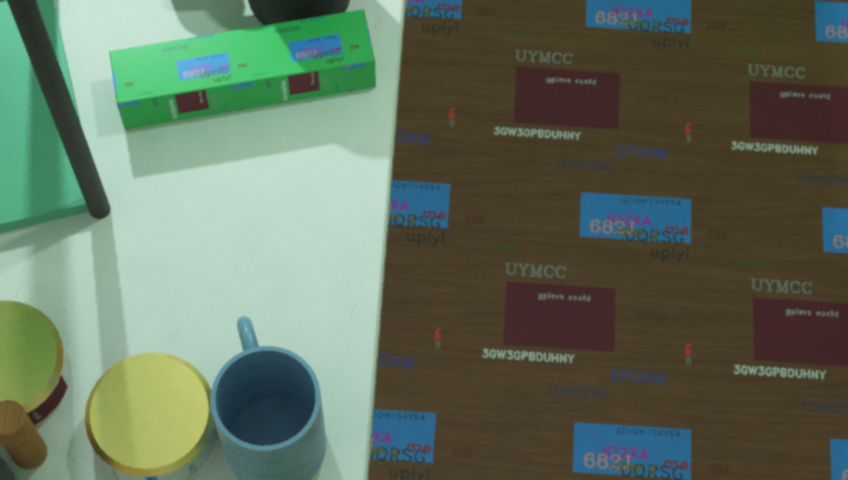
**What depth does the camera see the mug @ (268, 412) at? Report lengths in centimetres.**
115.1 cm, roughly.

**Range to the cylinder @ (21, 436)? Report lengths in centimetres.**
Roughly 107.9 cm.

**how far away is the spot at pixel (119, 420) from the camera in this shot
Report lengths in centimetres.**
Depth: 111.5 cm.

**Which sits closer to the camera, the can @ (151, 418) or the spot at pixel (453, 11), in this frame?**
The can @ (151, 418) is closest.

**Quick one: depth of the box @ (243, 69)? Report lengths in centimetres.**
That's 121.7 cm.

